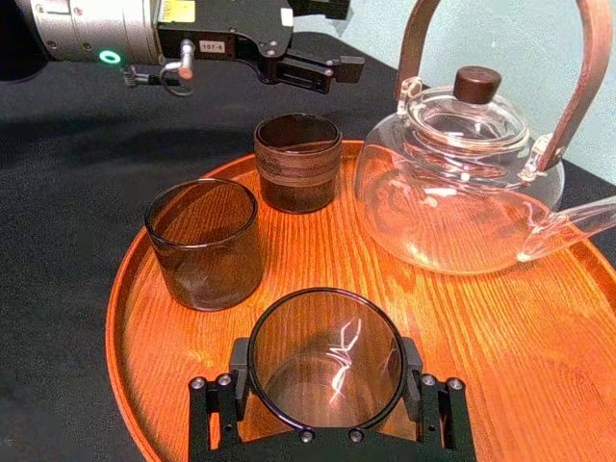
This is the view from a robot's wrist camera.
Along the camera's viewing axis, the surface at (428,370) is 21.5 cm out.
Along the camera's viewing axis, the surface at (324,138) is 33.1 cm out.
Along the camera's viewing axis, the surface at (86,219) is 31.8 cm out.
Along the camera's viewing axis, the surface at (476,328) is 23.6 cm out.
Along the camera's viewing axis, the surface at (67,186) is 35.5 cm out.
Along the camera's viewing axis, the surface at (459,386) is 14.9 cm out.
